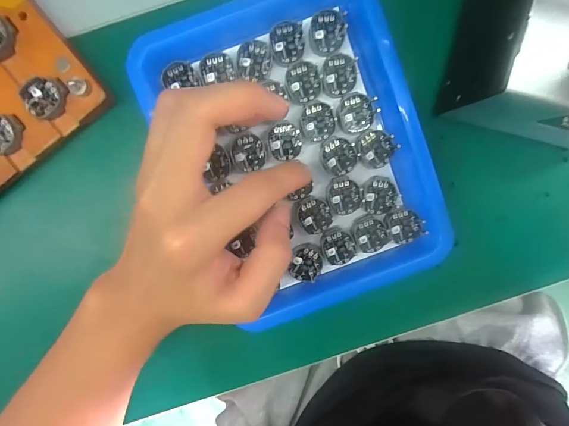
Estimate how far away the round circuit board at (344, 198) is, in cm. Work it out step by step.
Edges: (343, 175), (343, 215)
Actual size ≈ 2.9 cm
Size in pixels = 215 − 175 = 40 px
Focal length ≈ 340 px
Depth = focal length × actual size ÷ size in pixels = 340 × 2.9 ÷ 40 = 24.6 cm
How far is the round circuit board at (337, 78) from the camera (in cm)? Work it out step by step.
Edges: (339, 53), (339, 97)
Actual size ≈ 3.1 cm
Size in pixels = 97 − 53 = 44 px
Depth = focal length × actual size ÷ size in pixels = 340 × 3.1 ÷ 44 = 24.0 cm
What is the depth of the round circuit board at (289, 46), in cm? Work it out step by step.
Edges: (287, 21), (286, 66)
Actual size ≈ 3.2 cm
Size in pixels = √((287 − 286)² + (66 − 21)²) = 45 px
Depth = focal length × actual size ÷ size in pixels = 340 × 3.2 ÷ 45 = 24.2 cm
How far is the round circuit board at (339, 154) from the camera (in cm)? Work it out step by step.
Edges: (337, 136), (337, 176)
Actual size ≈ 2.8 cm
Size in pixels = 176 − 136 = 40 px
Depth = focal length × actual size ÷ size in pixels = 340 × 2.8 ÷ 40 = 23.8 cm
